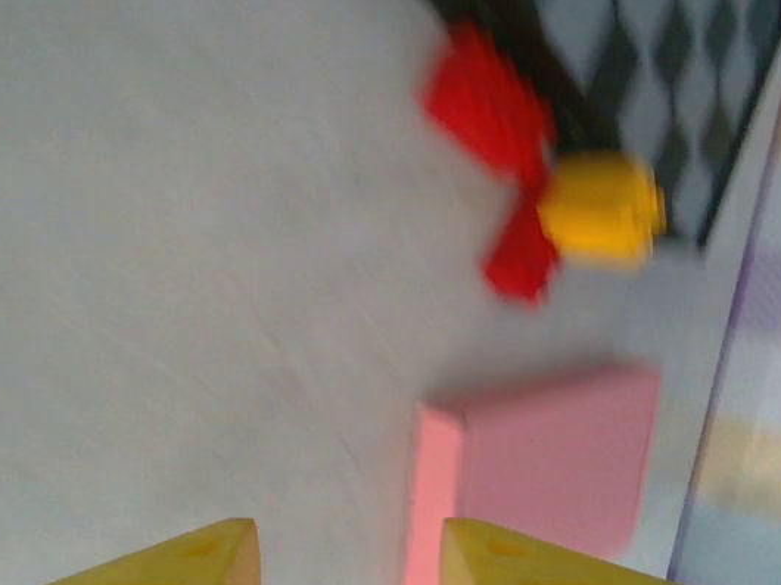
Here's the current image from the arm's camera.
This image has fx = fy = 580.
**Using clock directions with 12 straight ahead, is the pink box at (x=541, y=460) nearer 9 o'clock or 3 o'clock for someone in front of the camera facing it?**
9 o'clock.

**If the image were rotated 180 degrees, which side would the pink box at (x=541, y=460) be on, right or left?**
Left.

